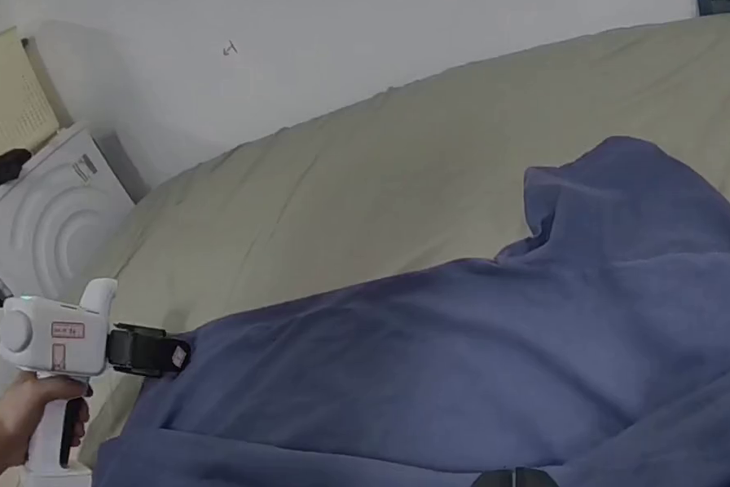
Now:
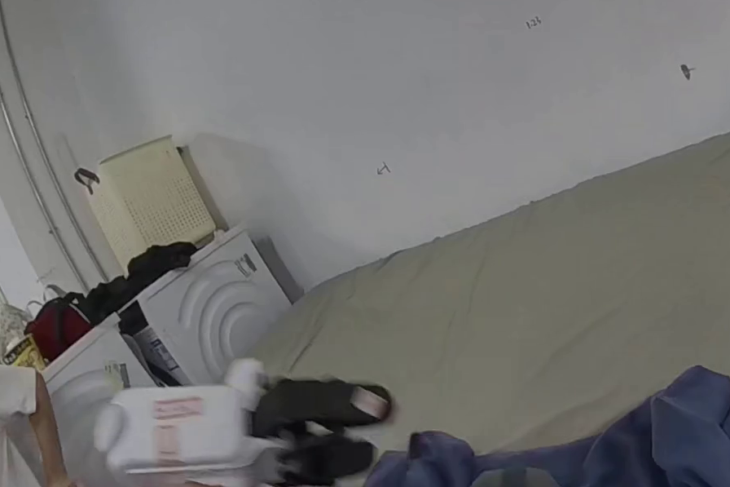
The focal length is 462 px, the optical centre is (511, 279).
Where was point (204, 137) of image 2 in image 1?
[50, 25]
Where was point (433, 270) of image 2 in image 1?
[262, 171]
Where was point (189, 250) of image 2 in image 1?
[22, 158]
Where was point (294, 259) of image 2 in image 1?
[139, 153]
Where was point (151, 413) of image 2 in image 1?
moved
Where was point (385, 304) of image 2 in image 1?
[204, 215]
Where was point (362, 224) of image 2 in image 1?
[207, 114]
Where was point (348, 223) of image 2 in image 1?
[193, 112]
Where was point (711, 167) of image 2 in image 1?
[606, 62]
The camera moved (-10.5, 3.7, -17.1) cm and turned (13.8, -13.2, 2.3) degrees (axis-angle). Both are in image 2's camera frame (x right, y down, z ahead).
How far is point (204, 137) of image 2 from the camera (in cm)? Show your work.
Same point in image 1: (50, 25)
Lens distortion: too large to triangulate
Depth by eye ~ 154.3 cm
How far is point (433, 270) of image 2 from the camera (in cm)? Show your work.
Same point in image 1: (262, 171)
Lens distortion: too large to triangulate
Depth by eye ~ 110.3 cm
